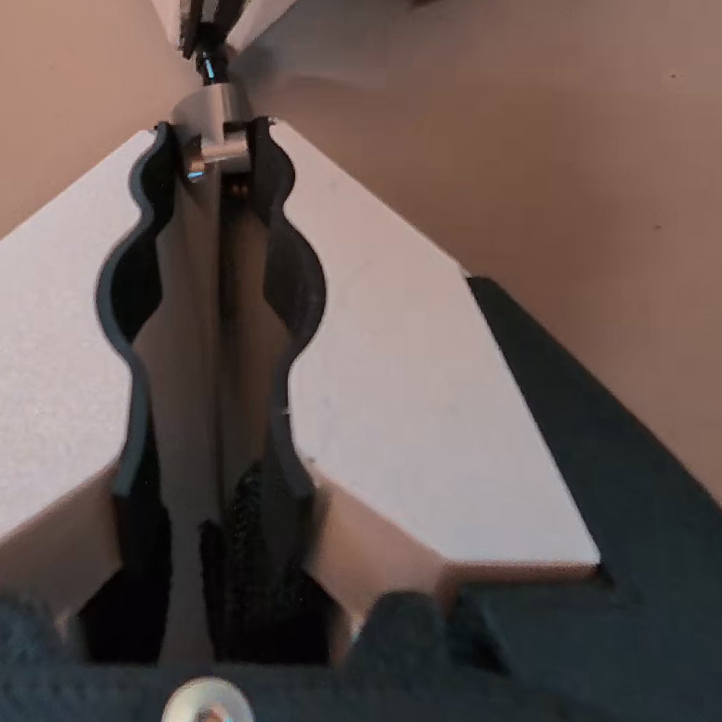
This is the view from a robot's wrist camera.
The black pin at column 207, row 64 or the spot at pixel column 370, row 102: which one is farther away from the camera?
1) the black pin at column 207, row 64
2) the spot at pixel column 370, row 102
2
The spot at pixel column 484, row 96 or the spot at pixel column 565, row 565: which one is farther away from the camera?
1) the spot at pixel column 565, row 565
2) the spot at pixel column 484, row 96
2
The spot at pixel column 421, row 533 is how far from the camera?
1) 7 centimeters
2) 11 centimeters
1
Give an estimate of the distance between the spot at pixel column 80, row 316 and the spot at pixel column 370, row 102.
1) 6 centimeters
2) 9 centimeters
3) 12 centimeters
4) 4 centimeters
2
